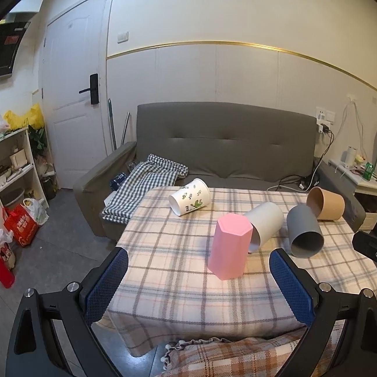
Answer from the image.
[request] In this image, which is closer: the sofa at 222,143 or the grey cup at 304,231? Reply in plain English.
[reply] The grey cup is the nearer one.
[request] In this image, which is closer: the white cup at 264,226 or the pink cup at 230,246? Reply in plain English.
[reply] The pink cup is the nearer one.
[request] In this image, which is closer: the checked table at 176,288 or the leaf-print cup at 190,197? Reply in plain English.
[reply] The checked table is the nearer one.
